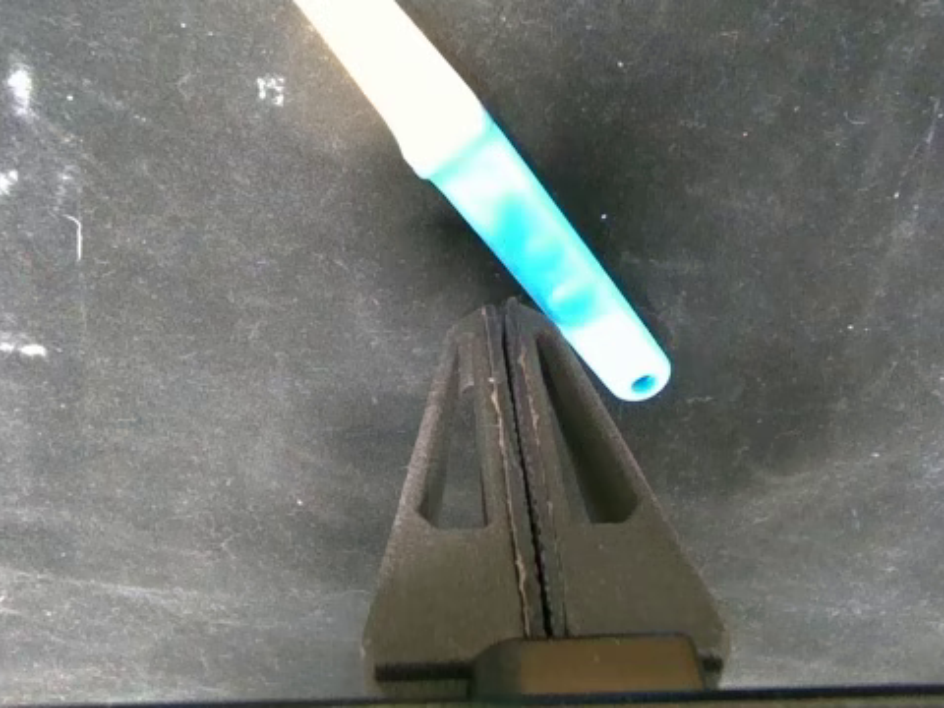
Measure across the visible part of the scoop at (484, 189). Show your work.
Actual size ≈ 1.4 cm
Edges: (456, 211), (524, 160)
Size in the image = √((524 − 456)² + (211 − 160)²) = 85 px
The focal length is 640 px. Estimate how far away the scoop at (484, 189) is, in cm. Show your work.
Depth = focal length × actual size / size in the image = 640 × 1.4 / 85 = 10.5 cm
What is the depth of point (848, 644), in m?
0.198
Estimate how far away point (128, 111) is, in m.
0.106
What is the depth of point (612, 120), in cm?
11.0
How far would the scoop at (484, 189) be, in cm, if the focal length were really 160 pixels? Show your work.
Depth = focal length × actual size / size in the image = 160 × 1.4 / 85 = 2.6 cm
